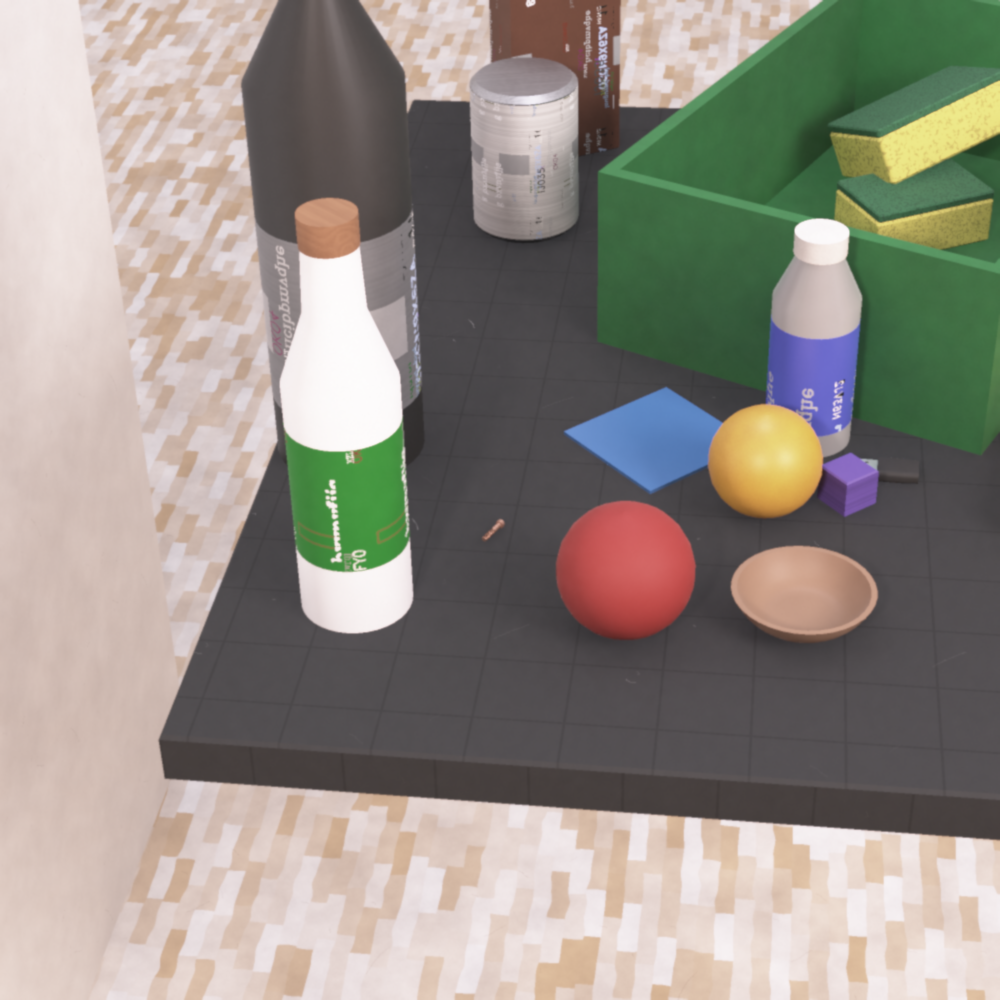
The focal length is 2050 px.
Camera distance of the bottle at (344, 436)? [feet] About 3.3 feet.
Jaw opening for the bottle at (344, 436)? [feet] About 0.2 feet.
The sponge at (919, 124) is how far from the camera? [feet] About 4.6 feet.
